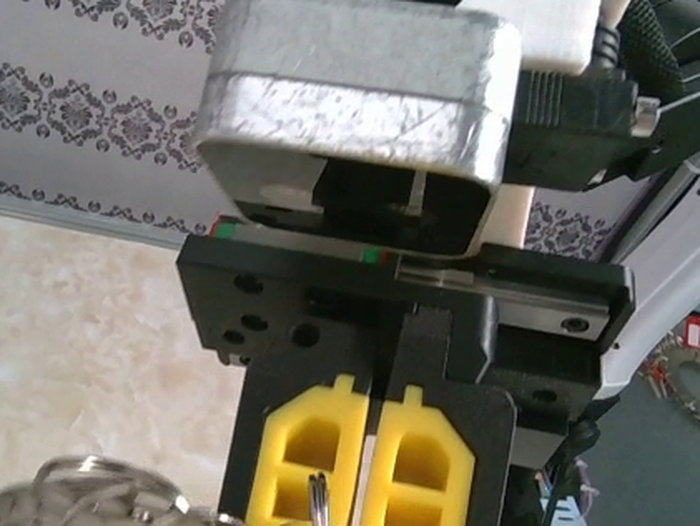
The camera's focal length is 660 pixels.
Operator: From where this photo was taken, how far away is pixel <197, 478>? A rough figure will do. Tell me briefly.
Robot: The camera depth at pixel <197, 478> is 477 mm.
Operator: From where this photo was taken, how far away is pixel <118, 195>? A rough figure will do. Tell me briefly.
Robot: The camera depth at pixel <118, 195> is 723 mm.
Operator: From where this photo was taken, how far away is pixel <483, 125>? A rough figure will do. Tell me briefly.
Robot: The camera depth at pixel <483, 125> is 82 mm.
